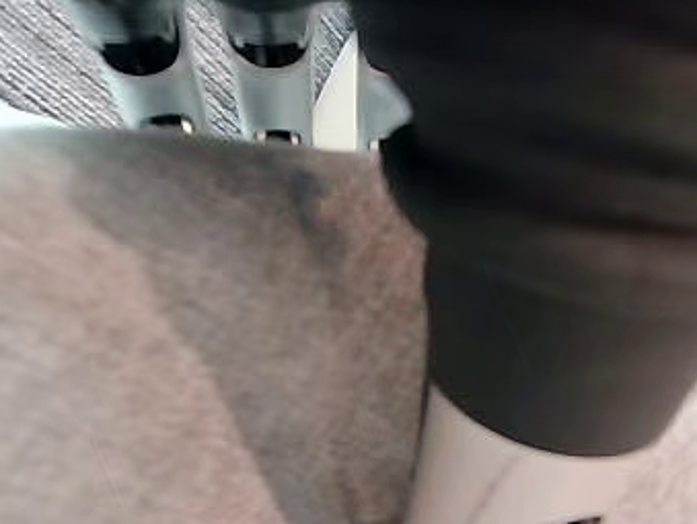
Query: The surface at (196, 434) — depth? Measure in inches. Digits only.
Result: 3.6
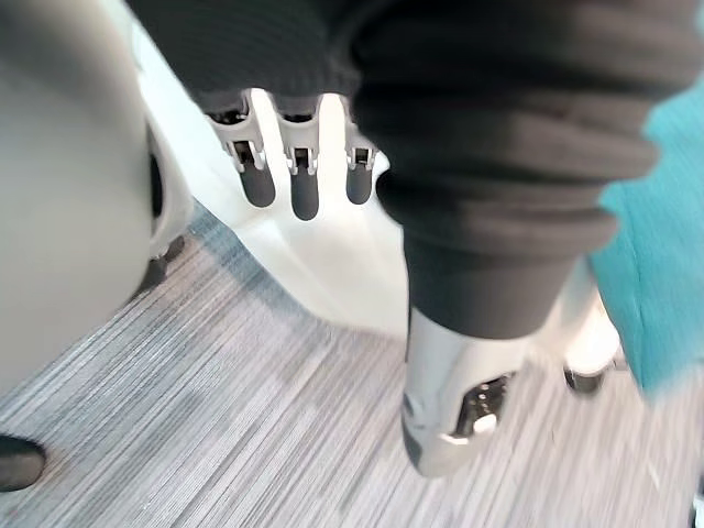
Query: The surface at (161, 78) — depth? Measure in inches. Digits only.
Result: 12.4
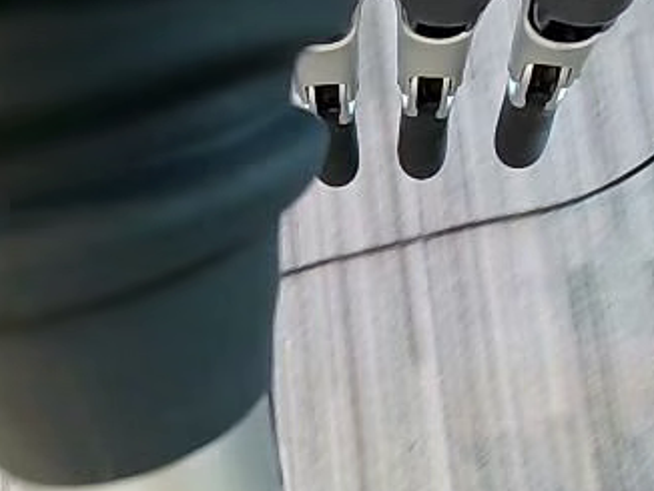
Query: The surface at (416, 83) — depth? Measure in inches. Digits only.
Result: 6.2
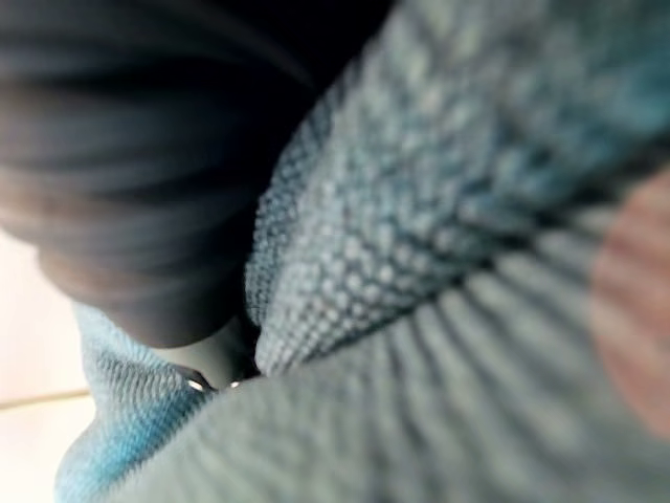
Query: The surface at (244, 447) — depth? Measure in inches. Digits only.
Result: 2.4
